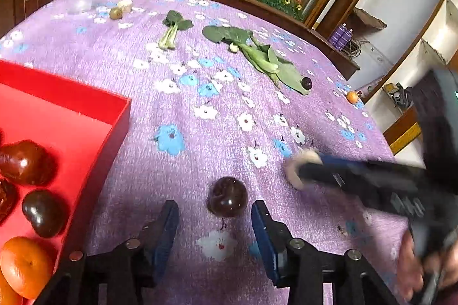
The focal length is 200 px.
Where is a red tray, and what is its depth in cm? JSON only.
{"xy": [82, 123], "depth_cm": 13.0}
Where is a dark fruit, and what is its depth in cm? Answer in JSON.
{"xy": [227, 197], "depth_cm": 12.3}
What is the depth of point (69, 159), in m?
0.11
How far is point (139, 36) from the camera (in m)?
0.23
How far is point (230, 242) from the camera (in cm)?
12.7
